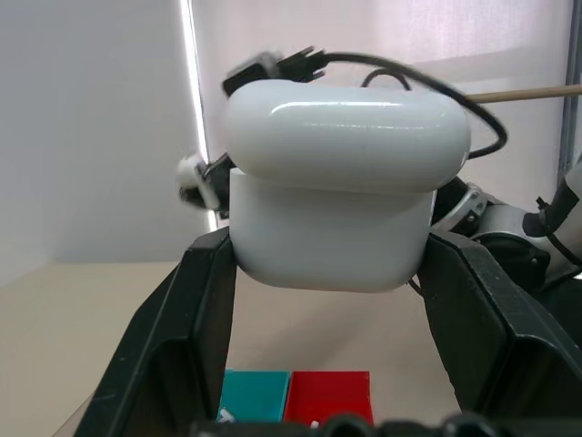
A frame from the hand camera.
Tell me which of the spot at pixel (543, 264) and the spot at pixel (296, 210) is more distant from the lens. Answer in a sentence.
In terms of distance to the camera, between the spot at pixel (543, 264) and the spot at pixel (296, 210) the larger belongs to the spot at pixel (543, 264).
Is the spot at pixel (433, 97) out past 10 centimetres from the camera? (yes/no)
no
Please give distance of the spot at pixel (560, 29) from the spot at pixel (356, 91). Answer in a sentence.
The distance of the spot at pixel (560, 29) from the spot at pixel (356, 91) is about 107.9 centimetres.
What is the direct line distance between the spot at pixel (543, 264) and the spot at pixel (201, 53)? Answer in a sentence.
The 3D distance between the spot at pixel (543, 264) and the spot at pixel (201, 53) comes to 86.8 centimetres.
Find the distance between the spot at pixel (202, 323) and the camera. Answer in a sentence.
The spot at pixel (202, 323) lies at roughly 6.3 centimetres from the camera.
